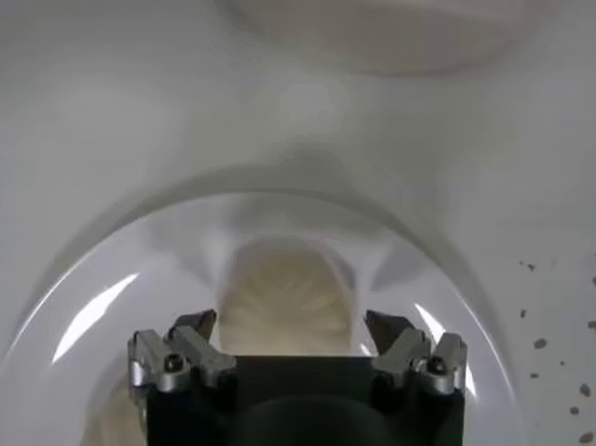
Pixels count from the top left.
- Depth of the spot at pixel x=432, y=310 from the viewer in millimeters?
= 253
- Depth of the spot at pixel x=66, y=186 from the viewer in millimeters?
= 257
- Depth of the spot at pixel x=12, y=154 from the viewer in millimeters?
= 256
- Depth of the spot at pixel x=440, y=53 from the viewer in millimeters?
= 283
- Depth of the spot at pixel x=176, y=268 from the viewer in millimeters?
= 246
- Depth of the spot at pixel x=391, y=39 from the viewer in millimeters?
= 282
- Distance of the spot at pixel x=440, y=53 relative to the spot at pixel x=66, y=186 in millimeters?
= 272
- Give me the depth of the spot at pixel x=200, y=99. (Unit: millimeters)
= 268
